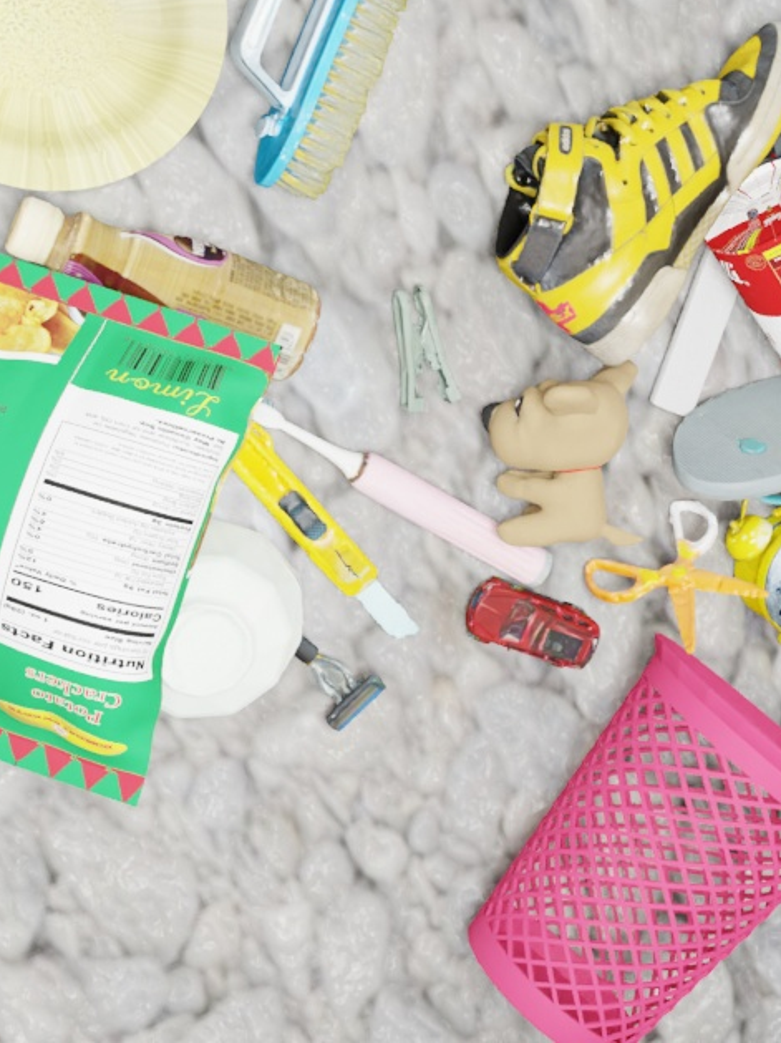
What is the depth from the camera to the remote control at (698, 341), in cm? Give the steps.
Opposite edges: (721, 265), (668, 412)
Physical size across the view ≈ 10.3 cm
Size in the image = sqrt((721 - 668)^2 + (412 - 265)^2) = 156 px
Focal length ≈ 1520 px
Depth = focal length * physical size / size in the image = 1520 * 10.3 / 156 = 100.4 cm
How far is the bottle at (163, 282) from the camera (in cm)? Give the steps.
Opposite edges: (18, 205), (311, 342)
Physical size across the view ≈ 17.7 cm
Size in the image = sqrt((311 - 18)^2 + (342 - 205)^2) = 323 px
Depth = focal length * physical size / size in the image = 1520 * 17.7 / 323 = 83.3 cm
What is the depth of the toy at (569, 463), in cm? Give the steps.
Opposite edges: (626, 361), (626, 545)
Physical size across the view ≈ 11.3 cm
Size in the image = 545 - 361 = 184 px
Depth = focal length * physical size / size in the image = 1520 * 11.3 / 184 = 93.3 cm
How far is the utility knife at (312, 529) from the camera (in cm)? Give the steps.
Opposite edges: (242, 439), (402, 637)
Physical size across the view ≈ 15.3 cm
Size in the image = sqrt((402 - 242)^2 + (637 - 439)^2) = 255 px
Depth = focal length * physical size / size in the image = 1520 * 15.3 / 255 = 91.2 cm
